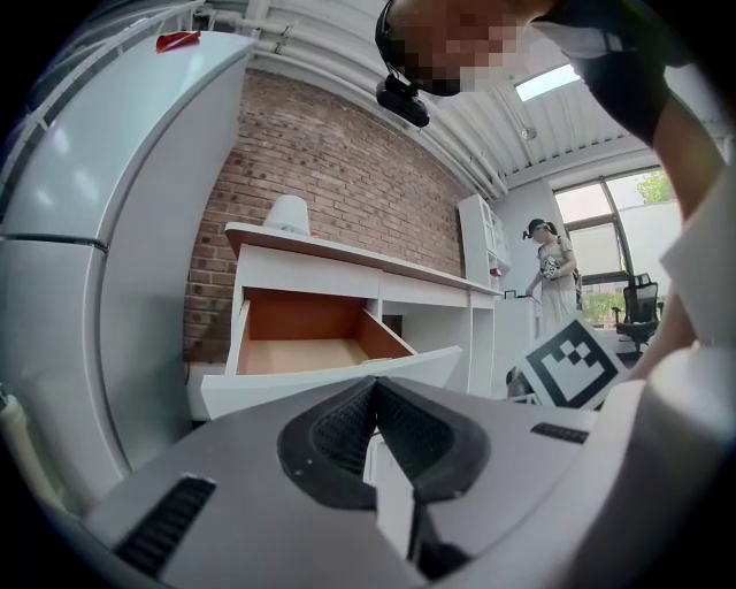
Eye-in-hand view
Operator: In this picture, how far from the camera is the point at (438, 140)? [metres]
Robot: About 1.536 m.
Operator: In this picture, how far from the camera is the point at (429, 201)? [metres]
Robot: About 1.507 m.
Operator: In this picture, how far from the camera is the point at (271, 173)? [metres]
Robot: About 0.767 m.
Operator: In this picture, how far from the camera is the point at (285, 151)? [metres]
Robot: About 0.805 m.
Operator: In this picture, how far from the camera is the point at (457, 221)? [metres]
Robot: About 1.769 m.
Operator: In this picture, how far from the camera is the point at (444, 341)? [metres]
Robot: About 0.803 m.
